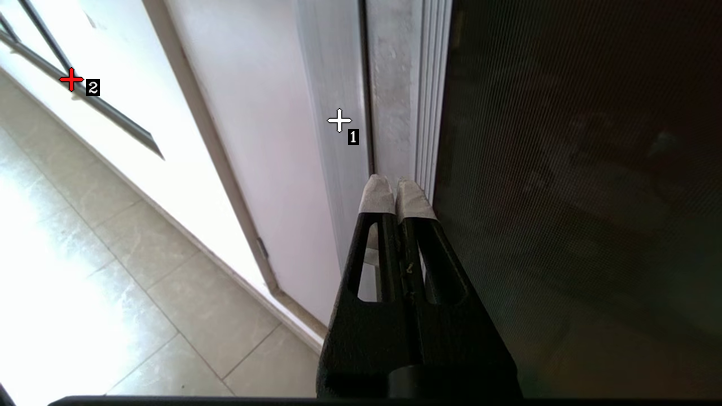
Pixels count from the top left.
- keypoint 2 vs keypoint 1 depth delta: 119.0 cm
